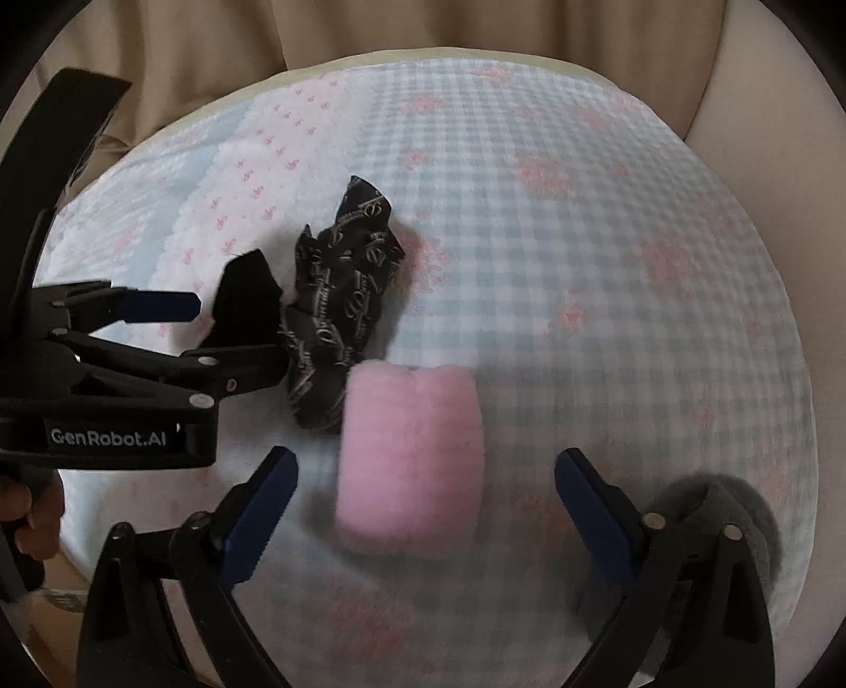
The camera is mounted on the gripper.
gripper opening for the pink roll (centimeters): 5
measured depth of the pink roll (centimeters): 11
